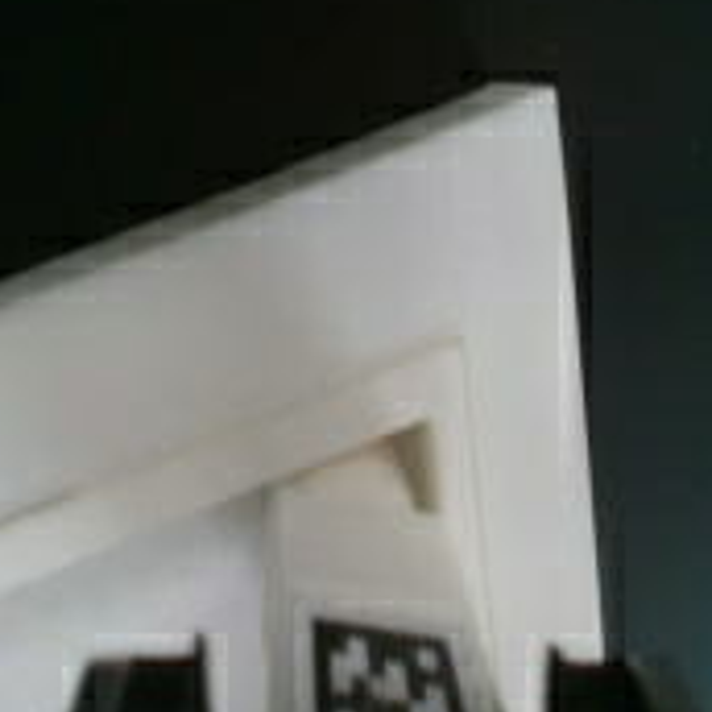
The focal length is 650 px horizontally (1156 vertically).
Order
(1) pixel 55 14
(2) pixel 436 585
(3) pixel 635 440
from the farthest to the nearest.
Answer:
(3) pixel 635 440 > (1) pixel 55 14 > (2) pixel 436 585

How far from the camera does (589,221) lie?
14.6cm

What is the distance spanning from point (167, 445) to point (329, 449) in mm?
29

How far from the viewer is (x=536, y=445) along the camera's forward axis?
0.121 metres

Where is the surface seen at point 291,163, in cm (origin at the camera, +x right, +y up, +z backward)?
(-1.4, 2.3, -13.7)

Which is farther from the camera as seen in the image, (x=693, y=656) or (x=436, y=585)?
(x=693, y=656)

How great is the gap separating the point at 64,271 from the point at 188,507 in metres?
0.033

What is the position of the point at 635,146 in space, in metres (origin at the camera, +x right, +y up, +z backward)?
(0.061, 0.026, -0.145)

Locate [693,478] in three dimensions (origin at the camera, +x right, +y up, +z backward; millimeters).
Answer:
(79, -16, -157)

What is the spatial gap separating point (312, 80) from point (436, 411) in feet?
0.157

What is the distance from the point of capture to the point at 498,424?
120 millimetres

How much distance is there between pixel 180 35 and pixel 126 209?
0.076 feet

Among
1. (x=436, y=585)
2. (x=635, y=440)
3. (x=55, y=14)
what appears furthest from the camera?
(x=635, y=440)

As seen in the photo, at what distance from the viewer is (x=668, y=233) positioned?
14.8cm

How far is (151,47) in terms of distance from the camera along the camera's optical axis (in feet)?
0.431

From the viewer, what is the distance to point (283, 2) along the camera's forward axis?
0.133m

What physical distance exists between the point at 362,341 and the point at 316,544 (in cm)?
2.2

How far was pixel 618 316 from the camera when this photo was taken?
0.491 ft

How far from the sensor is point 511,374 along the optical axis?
0.390 ft

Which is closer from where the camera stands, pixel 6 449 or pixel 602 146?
pixel 6 449

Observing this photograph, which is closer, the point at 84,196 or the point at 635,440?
the point at 84,196

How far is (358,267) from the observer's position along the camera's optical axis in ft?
0.374

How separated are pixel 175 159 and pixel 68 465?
4.2cm
